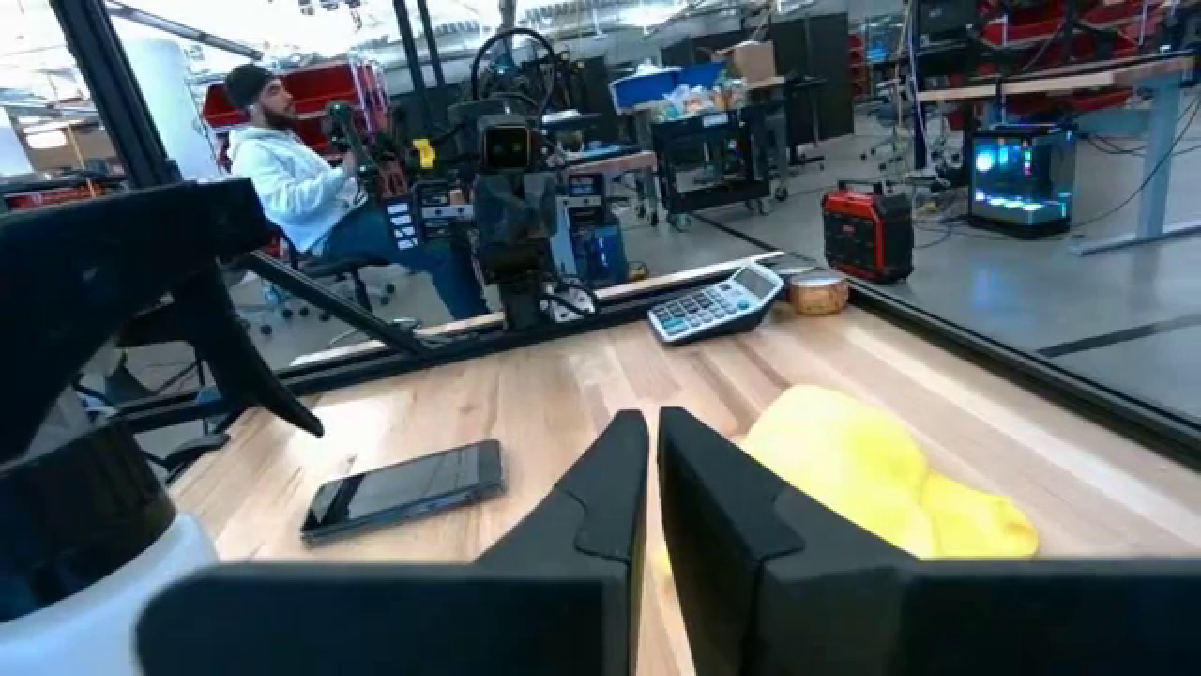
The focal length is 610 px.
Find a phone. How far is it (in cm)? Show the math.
Pixel: (426, 485)
Endpoints: (306, 516), (500, 465)
Apparent span = √((500 - 306)² + (516 - 465)²) = 201 px
Physical span ≈ 15.2 cm
Depth = focal length · physical span / apparent span = 610 · 15.2 / 201 = 46.1 cm
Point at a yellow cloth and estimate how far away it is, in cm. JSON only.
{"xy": [832, 442], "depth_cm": 35.1}
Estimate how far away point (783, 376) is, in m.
0.552
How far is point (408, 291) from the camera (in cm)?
380.1
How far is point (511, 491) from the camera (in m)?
0.458
